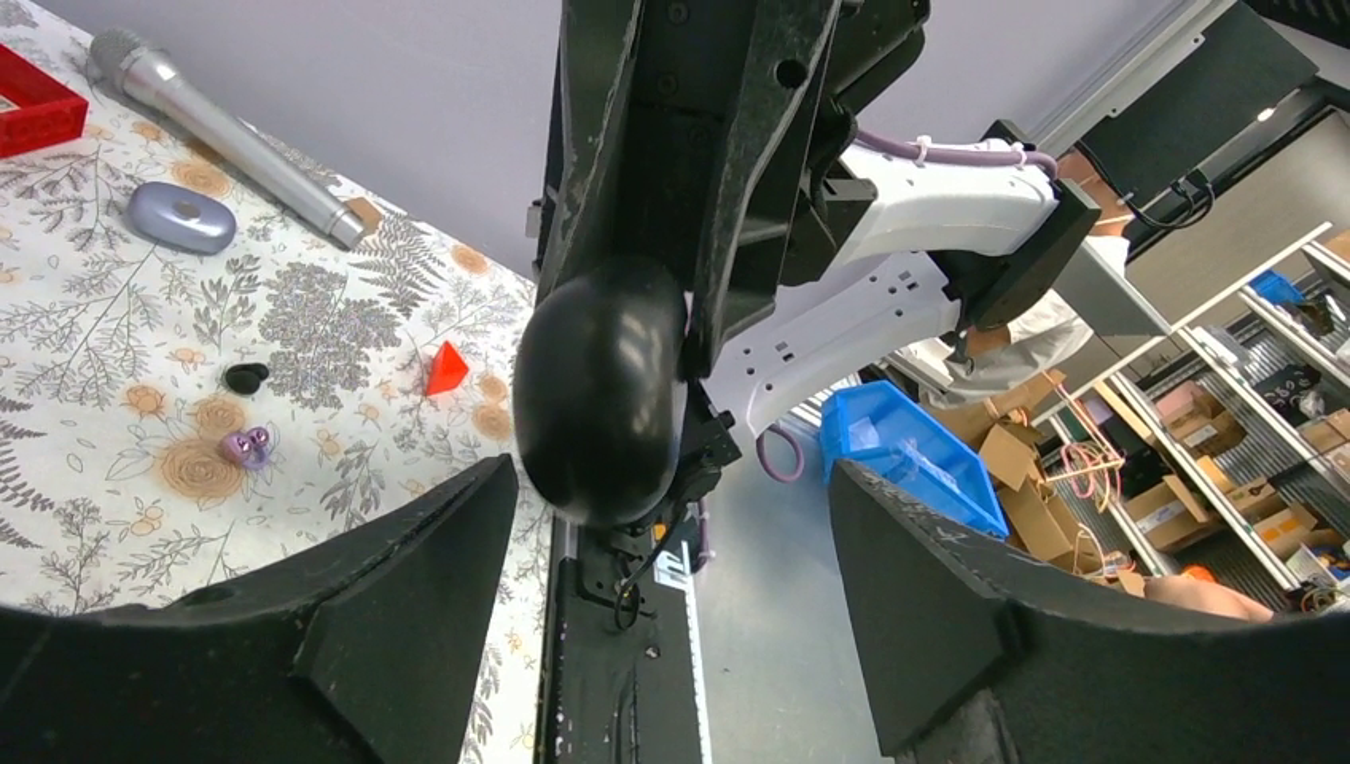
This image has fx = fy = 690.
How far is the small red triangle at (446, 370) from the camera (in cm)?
57.1
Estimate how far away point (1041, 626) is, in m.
0.063
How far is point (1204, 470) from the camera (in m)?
3.438
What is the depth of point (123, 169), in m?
0.503
